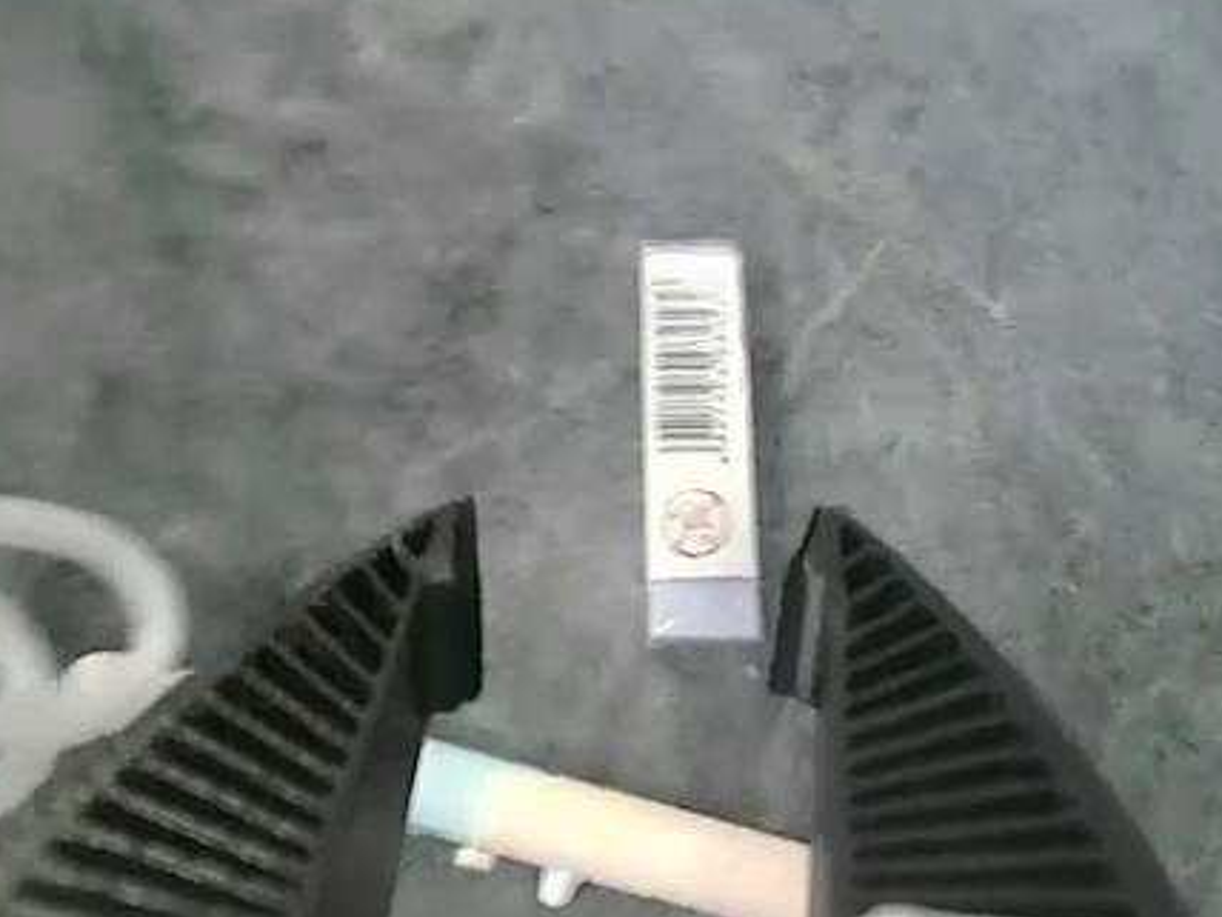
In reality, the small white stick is 1.7 cm wide.
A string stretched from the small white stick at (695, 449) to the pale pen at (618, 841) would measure 5.8 cm.
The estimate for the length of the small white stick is 6.4 cm.
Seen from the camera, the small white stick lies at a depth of 20.2 cm.
